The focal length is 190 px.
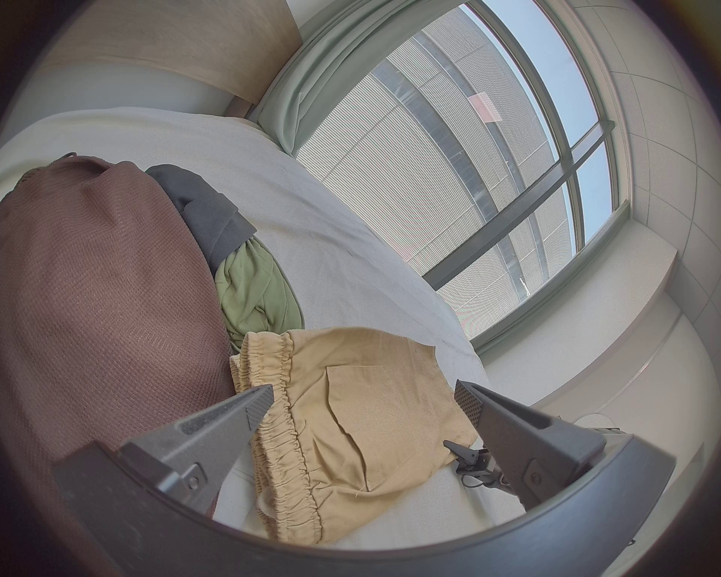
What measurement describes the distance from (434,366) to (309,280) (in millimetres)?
377

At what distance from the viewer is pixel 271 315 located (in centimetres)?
17.6

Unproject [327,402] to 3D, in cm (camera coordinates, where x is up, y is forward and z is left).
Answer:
(-10.0, 15.7, 3.0)

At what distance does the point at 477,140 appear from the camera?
34.68 inches

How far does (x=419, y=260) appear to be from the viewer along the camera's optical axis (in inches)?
57.39

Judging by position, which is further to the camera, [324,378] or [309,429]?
[324,378]

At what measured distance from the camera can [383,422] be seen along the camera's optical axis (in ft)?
0.638

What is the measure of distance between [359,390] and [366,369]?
32 mm

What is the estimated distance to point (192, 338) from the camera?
0.106 metres

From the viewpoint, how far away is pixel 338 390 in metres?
0.177

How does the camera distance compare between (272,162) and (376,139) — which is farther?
(376,139)

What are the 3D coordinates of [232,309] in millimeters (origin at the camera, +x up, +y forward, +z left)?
(-17, 153, 114)

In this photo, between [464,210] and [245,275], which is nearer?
[245,275]

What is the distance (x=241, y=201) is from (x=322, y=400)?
0.324m

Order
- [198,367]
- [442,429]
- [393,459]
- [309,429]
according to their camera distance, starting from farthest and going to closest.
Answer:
1. [442,429]
2. [393,459]
3. [309,429]
4. [198,367]

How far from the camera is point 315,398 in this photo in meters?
0.148

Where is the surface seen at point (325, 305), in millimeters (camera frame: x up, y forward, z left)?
(-24, 300, 56)

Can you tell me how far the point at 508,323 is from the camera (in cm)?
164.2

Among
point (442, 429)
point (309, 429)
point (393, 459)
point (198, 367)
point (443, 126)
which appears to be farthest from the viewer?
point (443, 126)

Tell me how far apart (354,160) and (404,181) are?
32.7 centimetres

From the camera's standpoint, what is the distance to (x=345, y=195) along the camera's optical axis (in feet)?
3.680

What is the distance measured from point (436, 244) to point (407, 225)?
0.934 feet

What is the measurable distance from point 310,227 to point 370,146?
0.877 m
